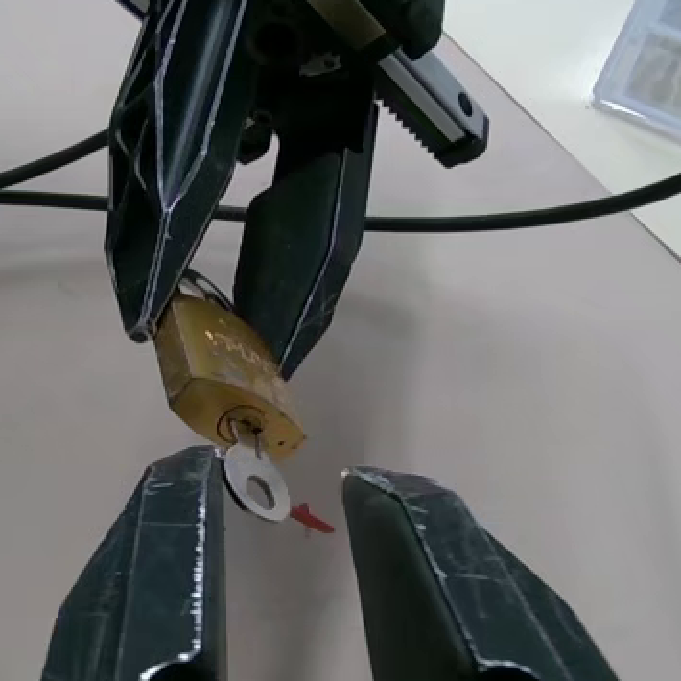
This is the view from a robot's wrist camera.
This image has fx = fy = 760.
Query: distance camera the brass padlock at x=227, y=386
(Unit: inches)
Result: 4.6 inches
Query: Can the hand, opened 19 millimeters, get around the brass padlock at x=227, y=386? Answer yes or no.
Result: no
